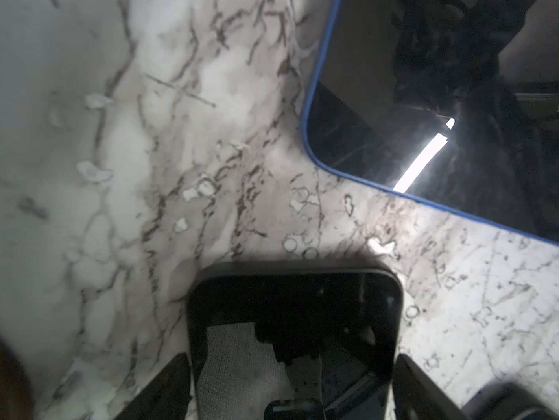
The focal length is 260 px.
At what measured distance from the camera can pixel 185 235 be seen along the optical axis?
0.083 metres

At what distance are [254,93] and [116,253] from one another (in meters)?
0.061

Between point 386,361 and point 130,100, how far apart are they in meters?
0.113

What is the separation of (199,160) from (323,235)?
0.145ft

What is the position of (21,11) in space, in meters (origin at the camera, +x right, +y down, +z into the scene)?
(-0.061, -0.044, 0.065)

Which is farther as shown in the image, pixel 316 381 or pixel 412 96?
pixel 316 381

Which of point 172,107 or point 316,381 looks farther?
point 316,381

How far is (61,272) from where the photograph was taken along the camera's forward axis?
83mm

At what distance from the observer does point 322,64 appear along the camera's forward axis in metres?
0.067

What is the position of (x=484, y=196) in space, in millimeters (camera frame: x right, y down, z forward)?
(63, -4, 80)

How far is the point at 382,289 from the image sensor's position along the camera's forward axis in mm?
86

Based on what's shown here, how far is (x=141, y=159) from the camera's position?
76 mm

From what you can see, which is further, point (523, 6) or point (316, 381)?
point (316, 381)

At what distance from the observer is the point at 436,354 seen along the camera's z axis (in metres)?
0.104

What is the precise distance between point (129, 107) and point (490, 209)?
4.31 inches

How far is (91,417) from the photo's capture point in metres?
0.098

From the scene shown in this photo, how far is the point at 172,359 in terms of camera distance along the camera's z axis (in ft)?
0.298

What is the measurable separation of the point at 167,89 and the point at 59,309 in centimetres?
7.4

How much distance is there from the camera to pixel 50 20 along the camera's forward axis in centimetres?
6.6

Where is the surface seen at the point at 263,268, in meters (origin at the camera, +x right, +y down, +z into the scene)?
(-0.005, 0.017, 0.084)

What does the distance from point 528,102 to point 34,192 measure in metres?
0.141
